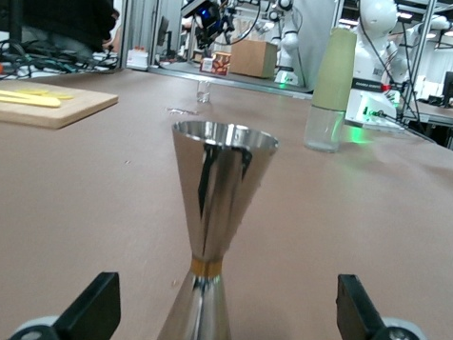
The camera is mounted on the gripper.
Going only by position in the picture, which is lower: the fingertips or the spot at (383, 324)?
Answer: In the picture, the spot at (383, 324) appears lower than the fingertips.
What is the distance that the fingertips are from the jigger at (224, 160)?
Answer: About 0.058 m from the jigger at (224, 160).
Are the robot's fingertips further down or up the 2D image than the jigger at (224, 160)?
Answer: The robot's fingertips are further down in the 2D image.
